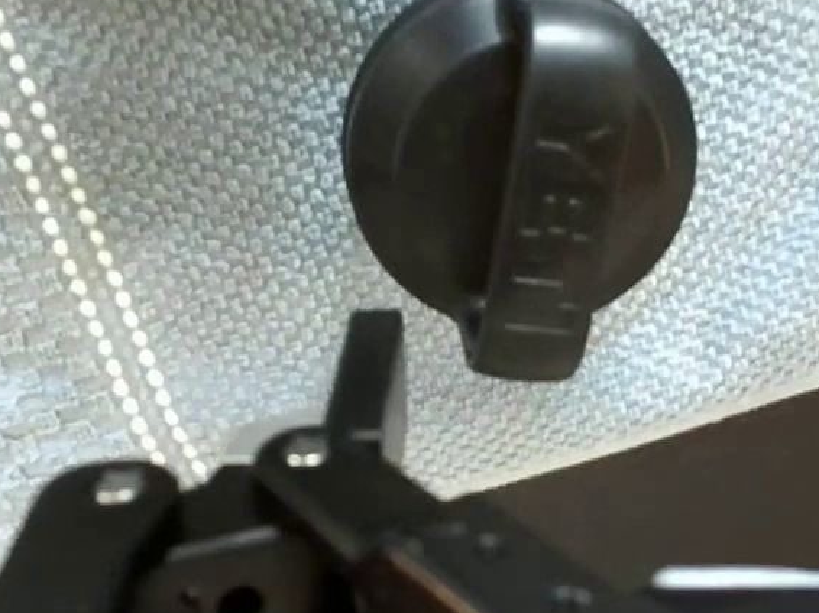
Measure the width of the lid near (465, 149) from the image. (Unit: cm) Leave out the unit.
7.4
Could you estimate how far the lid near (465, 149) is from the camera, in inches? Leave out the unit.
8.1
